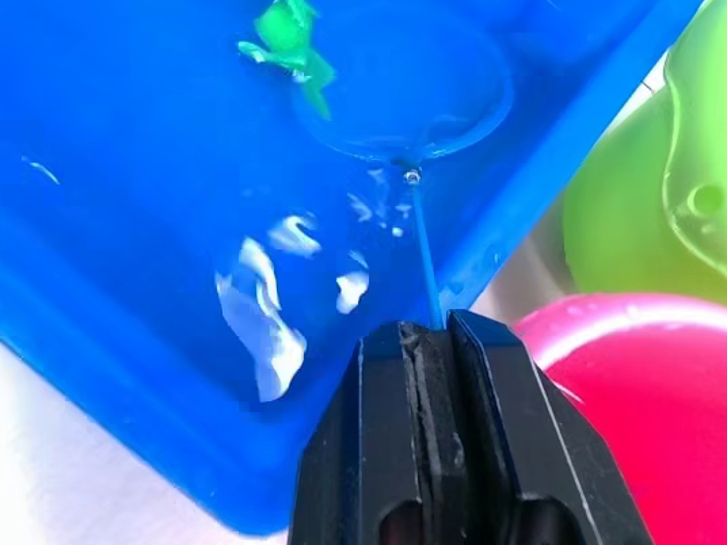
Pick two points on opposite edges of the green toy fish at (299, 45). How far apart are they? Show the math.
Physical size ≈ 3.1 cm
Opposite edges: (261, 15), (334, 73)
Apparent size = √((334 − 261)² + (73 − 15)²) = 93 px
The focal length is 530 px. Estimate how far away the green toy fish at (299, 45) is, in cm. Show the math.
Depth = focal length × physical size ÷ apparent size = 530 × 3.1 ÷ 93 = 17.7 cm
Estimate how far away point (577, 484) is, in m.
0.056
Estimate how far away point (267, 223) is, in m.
0.173
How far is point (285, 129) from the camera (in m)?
0.181
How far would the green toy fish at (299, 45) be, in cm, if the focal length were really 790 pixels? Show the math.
Depth = focal length × physical size ÷ apparent size = 790 × 3.1 ÷ 93 = 26.3 cm
